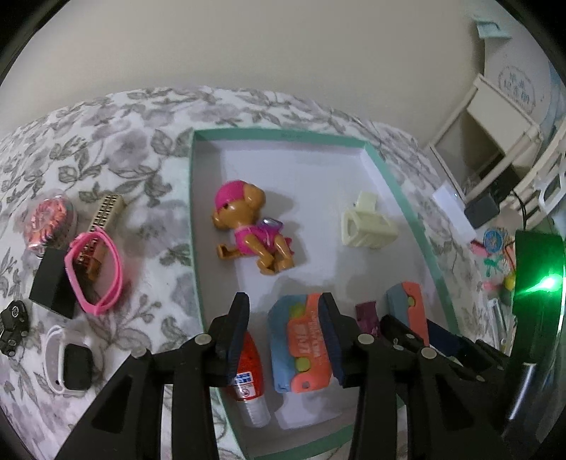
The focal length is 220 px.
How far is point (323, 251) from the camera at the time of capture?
194 mm

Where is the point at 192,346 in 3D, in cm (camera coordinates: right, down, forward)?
(-3.3, 3.9, 7.0)

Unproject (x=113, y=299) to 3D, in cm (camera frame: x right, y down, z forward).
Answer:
(-12.5, 4.1, 12.1)

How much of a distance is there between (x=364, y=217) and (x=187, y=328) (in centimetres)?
17.6

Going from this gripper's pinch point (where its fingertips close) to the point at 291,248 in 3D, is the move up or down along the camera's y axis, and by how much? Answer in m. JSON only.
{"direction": "up", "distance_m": 0.030}

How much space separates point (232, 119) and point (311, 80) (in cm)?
20.3

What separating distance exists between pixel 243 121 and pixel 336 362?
11.66 inches

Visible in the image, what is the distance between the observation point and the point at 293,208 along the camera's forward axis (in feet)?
0.680

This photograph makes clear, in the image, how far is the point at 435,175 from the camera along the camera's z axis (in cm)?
36.2

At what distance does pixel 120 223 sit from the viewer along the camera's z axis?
158 millimetres

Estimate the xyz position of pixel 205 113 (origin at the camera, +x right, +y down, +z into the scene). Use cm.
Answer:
(-10.8, -18.3, 25.4)

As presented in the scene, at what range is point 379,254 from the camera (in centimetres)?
20.9

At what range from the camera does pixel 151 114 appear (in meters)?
0.234

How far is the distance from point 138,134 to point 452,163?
801 mm

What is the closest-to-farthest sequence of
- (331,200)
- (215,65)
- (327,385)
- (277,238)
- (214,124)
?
(327,385), (277,238), (331,200), (214,124), (215,65)

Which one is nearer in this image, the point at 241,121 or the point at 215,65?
the point at 241,121

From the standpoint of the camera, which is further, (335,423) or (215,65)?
(215,65)

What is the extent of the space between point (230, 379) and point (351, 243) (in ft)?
0.540

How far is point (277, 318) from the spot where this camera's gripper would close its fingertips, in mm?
18

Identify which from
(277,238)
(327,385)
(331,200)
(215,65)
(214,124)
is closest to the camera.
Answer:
(327,385)

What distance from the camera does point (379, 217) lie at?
19.7cm

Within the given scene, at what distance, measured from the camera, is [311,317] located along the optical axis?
0.141 meters

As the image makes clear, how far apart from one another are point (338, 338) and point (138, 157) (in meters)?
0.258

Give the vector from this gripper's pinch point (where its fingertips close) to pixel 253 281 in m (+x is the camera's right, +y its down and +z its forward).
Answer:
(-0.022, -0.005, 0.034)

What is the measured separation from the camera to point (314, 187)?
0.228 metres

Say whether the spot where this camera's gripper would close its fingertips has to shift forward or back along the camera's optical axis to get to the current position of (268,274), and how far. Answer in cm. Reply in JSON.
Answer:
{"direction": "forward", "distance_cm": 3.7}

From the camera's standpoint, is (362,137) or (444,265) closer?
(444,265)
